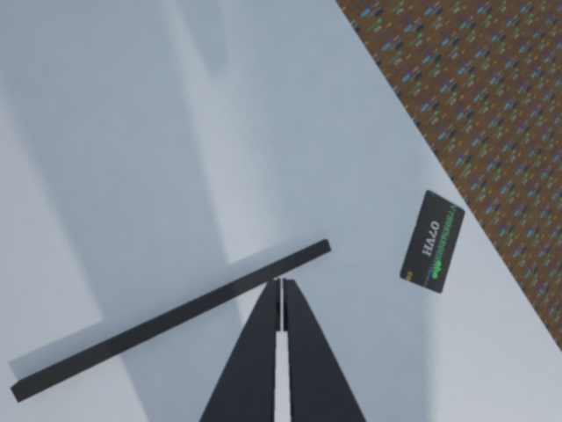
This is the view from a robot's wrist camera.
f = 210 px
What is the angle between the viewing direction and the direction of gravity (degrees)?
16

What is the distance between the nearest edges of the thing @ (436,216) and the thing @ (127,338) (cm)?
7.5

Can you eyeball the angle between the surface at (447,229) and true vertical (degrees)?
90

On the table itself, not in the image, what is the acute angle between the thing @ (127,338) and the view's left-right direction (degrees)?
21

